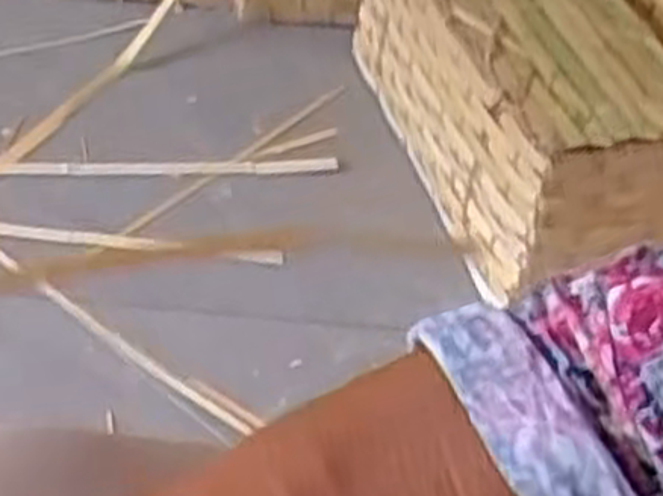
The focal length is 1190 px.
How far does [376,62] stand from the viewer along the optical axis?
128.0 cm

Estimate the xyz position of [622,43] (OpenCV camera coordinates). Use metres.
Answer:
(0.261, -0.186, 1.107)

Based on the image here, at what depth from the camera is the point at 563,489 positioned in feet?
0.965

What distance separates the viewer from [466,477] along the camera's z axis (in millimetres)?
300

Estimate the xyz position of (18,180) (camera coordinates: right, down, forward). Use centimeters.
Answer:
(-30.7, -6.5, 114.9)

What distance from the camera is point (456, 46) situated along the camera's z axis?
1.071 meters

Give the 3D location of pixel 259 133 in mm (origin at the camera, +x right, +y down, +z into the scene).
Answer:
(-75, -120, 1251)

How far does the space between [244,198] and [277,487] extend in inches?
35.94

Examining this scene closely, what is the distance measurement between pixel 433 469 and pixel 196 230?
87.2 cm

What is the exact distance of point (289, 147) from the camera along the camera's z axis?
4.098ft

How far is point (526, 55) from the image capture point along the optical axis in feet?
3.472

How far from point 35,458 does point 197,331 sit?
736mm

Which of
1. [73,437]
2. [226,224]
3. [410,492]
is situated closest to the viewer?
[410,492]

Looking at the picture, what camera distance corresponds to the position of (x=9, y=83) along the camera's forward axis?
127.9 cm

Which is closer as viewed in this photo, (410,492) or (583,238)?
(410,492)

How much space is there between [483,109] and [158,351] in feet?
1.153

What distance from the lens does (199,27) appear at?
1.378 metres

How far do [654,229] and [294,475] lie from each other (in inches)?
32.61

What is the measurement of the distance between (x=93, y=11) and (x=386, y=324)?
0.576m

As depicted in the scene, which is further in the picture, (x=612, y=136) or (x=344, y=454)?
(x=612, y=136)

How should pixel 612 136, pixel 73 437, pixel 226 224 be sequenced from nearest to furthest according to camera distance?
pixel 73 437, pixel 612 136, pixel 226 224

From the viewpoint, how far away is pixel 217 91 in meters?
1.292
